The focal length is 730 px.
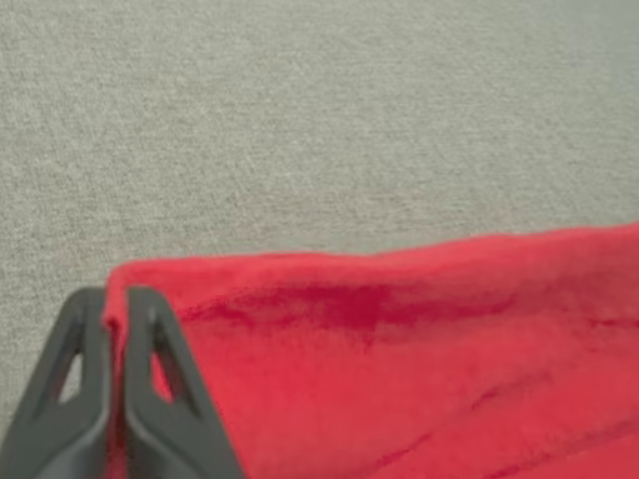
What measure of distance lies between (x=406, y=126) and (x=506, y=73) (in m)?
0.09

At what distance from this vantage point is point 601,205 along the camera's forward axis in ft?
1.03

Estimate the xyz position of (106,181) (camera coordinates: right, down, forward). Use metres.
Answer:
(-0.059, -0.017, 0.201)

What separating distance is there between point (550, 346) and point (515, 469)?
0.04m

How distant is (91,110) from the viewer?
0.713ft

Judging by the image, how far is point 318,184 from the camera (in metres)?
0.24

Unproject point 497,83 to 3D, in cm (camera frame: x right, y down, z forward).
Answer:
(7.2, -6.6, 34.7)

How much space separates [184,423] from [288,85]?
212 millimetres

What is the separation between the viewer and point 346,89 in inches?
11.34

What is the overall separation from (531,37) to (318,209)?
0.699 feet

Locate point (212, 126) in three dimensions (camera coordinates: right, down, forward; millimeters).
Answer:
(-34, -37, 238)

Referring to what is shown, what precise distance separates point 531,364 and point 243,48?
14.7 centimetres

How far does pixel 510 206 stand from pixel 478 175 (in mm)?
15

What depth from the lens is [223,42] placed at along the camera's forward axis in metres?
0.28

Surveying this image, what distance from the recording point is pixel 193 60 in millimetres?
260

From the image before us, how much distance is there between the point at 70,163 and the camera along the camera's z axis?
19.9 centimetres

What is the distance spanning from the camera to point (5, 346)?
0.16 metres

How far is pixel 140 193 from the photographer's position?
204 millimetres
